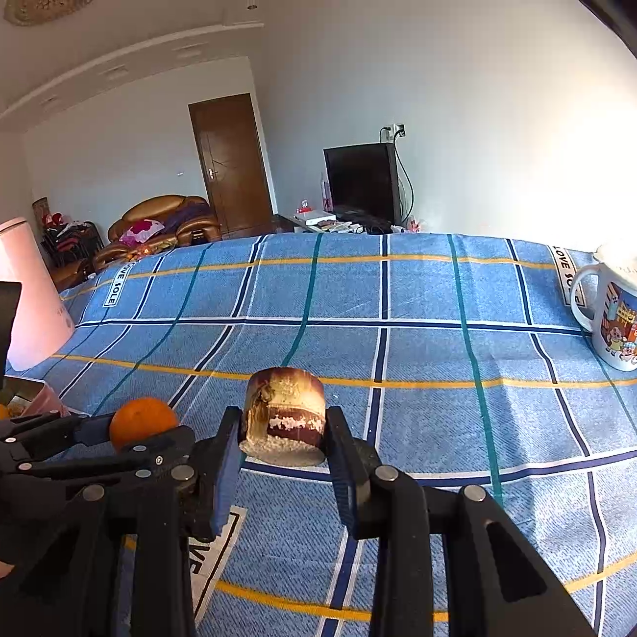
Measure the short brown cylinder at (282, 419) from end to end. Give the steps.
Real size ≈ 3.8 cm
Endpoints: (282, 466), (284, 367)
Apparent size = √((284 − 282)² + (466 − 367)²) = 99 px
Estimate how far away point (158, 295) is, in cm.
38.3
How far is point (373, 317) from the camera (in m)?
0.278
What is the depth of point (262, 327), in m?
0.303
